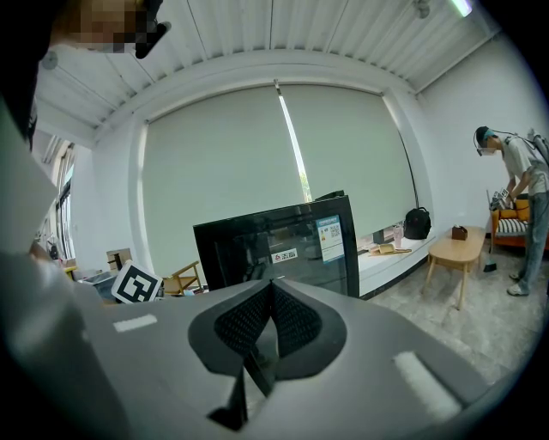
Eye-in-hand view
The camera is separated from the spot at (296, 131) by 118 centimeters.
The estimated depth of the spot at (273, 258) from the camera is 29 centimeters.
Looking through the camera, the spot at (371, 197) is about 122 centimeters away.
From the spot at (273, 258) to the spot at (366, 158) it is 161 centimeters.
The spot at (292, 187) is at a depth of 118 centimeters.
